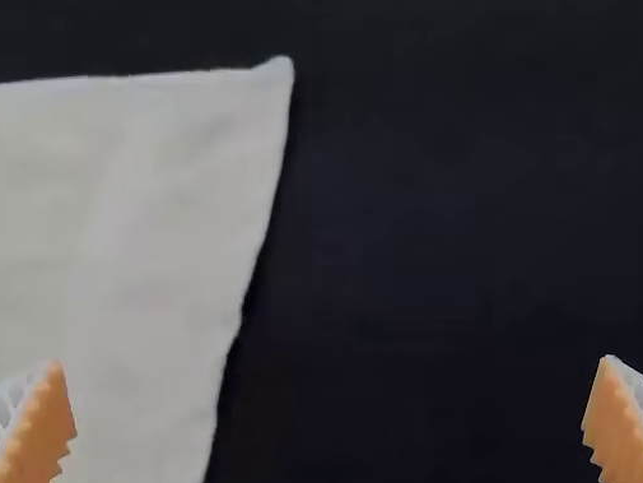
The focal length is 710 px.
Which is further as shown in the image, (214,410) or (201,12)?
(201,12)

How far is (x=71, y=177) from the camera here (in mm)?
324

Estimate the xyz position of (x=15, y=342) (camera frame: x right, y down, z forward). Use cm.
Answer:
(-13.6, 4.4, 28.3)

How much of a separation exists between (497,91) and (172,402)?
7.58 inches

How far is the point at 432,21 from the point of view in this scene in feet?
1.086

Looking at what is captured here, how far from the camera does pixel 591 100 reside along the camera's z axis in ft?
0.952

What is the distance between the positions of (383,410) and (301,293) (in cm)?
5.7

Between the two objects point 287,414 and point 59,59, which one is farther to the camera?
point 59,59

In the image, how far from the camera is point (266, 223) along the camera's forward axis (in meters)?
0.289

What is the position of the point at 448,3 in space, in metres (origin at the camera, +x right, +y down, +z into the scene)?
(0.065, -0.123, 0.336)

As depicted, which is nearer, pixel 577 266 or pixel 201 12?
pixel 577 266

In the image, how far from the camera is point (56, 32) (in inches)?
15.35

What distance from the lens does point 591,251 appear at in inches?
10.05

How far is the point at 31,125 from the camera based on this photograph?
349 mm

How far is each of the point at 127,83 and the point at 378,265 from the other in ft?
0.569

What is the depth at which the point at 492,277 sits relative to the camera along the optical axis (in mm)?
259

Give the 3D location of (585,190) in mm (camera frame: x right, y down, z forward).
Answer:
(108, -22, 269)

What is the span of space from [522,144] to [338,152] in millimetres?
80

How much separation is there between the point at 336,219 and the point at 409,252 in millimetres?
34

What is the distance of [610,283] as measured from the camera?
0.247 meters

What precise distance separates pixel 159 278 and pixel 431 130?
0.429 ft
